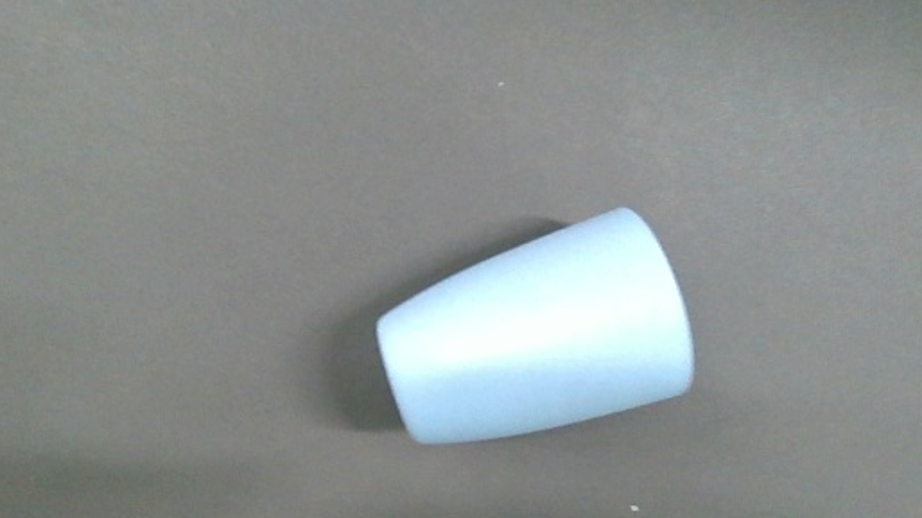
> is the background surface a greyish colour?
yes, it's greyish
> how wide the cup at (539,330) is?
The real width of the cup at (539,330) is roughly 6.9 cm.
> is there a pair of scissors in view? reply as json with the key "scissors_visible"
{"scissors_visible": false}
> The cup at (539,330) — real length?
Lengthwise, the cup at (539,330) comes in at around 10.5 cm.
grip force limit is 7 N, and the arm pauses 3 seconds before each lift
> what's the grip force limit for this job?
7 N
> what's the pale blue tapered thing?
it's a cup lying on its side.
